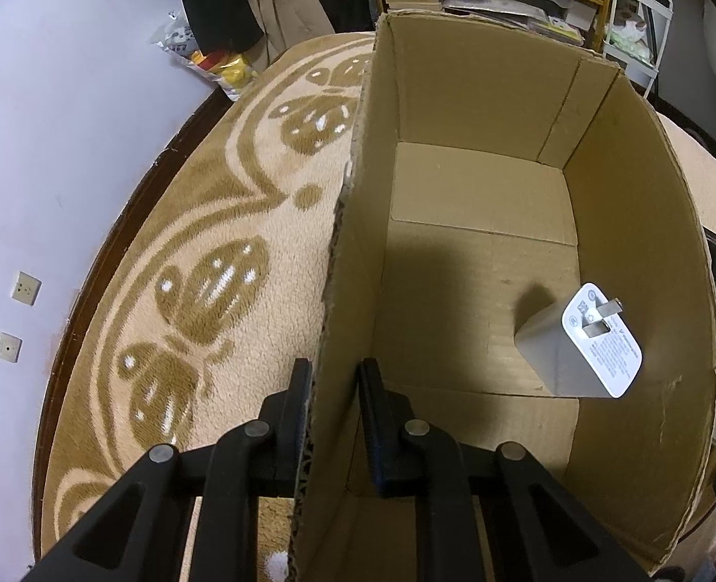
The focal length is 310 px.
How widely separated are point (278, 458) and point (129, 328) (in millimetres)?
244

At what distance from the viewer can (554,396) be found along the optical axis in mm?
152

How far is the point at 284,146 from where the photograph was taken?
0.867 feet

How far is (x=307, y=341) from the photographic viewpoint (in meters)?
0.192

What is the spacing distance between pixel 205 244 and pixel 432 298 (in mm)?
187

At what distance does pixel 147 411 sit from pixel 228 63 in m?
0.981

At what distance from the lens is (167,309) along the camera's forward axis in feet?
0.743

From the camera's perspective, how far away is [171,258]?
0.245 meters

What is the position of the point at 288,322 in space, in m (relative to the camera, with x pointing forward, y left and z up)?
(0.199, 0.044, -0.020)

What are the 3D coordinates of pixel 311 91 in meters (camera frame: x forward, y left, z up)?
(0.294, 0.048, 0.219)

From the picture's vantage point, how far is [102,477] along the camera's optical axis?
18.0cm

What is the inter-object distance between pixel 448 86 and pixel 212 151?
25.4cm

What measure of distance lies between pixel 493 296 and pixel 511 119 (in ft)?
0.385

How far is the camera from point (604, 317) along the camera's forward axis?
0.348 ft

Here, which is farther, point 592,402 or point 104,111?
point 104,111

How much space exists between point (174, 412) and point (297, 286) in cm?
13.5

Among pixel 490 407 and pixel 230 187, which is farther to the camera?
pixel 230 187

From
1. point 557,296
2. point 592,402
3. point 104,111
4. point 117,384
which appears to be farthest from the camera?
point 104,111

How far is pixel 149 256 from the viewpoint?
25.3 centimetres

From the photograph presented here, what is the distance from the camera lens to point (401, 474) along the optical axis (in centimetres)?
6.7

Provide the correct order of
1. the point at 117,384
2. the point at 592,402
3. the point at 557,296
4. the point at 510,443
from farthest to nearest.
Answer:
the point at 117,384 → the point at 557,296 → the point at 592,402 → the point at 510,443

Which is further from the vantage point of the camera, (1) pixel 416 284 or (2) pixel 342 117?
(2) pixel 342 117

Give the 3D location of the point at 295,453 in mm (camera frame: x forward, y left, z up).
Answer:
(72, 15, -42)
